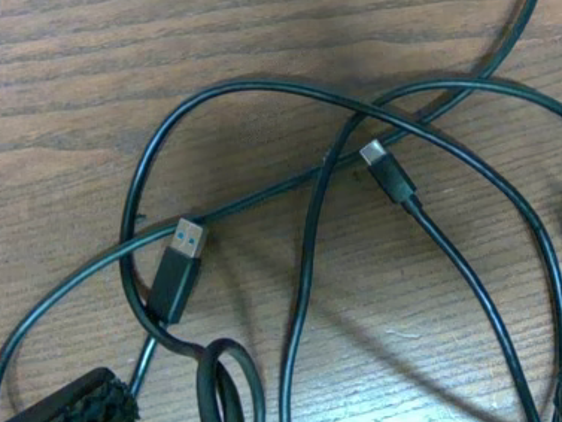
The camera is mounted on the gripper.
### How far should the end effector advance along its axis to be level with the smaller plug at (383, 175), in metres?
0.100 m

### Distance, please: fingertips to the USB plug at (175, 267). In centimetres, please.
10.8 cm

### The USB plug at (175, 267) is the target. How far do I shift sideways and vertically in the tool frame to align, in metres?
Left by 0.061 m, down by 0.023 m

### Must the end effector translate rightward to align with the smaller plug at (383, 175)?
Yes

